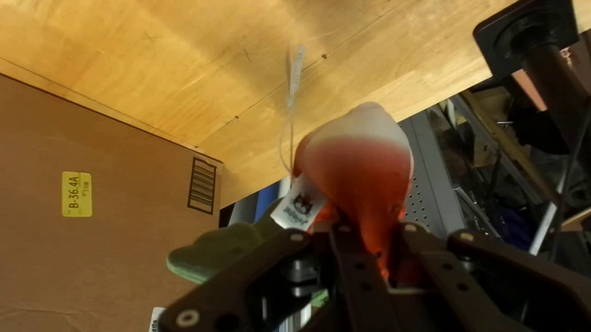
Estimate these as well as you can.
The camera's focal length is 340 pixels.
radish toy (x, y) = (358, 166)
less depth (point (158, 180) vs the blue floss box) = No blue floss box visible
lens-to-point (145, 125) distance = 42.1 centimetres
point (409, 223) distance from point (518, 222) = 288.0 centimetres
